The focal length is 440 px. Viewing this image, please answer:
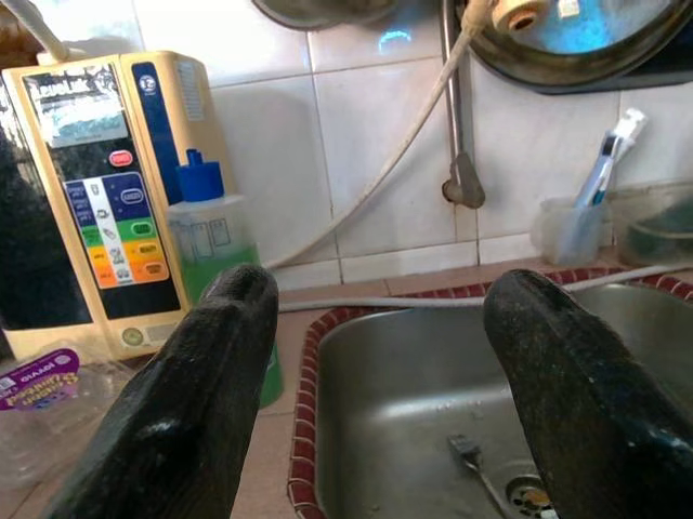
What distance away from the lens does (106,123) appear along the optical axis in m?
0.359

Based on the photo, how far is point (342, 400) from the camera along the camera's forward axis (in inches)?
19.01

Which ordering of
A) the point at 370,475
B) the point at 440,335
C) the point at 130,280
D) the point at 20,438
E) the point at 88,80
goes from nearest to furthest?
the point at 20,438 → the point at 88,80 → the point at 130,280 → the point at 370,475 → the point at 440,335

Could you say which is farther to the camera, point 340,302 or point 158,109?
point 340,302

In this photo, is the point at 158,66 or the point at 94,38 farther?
the point at 94,38

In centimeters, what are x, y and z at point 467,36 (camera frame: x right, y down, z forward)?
(10.7, -19.7, 38.6)

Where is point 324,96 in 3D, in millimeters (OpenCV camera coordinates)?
(-30, -199, 539)

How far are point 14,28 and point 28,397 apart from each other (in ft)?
1.210

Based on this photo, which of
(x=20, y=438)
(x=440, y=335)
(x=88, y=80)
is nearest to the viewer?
(x=20, y=438)

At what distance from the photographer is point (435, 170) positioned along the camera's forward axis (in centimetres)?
57.0

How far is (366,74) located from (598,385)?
53.1 centimetres

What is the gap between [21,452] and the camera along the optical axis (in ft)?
1.005

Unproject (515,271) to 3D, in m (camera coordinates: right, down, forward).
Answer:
(0.039, 0.004, 0.100)

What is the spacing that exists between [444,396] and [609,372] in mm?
518

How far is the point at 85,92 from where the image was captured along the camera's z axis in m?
0.351

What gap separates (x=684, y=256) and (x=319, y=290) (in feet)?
1.441

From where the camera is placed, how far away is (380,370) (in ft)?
1.739

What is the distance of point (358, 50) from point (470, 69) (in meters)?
0.141

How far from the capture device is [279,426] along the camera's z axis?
33.6 centimetres

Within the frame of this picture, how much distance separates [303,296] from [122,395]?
1.682 ft

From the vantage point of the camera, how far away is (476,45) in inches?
20.14

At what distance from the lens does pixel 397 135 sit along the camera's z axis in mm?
556

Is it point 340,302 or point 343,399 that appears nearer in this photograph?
point 343,399
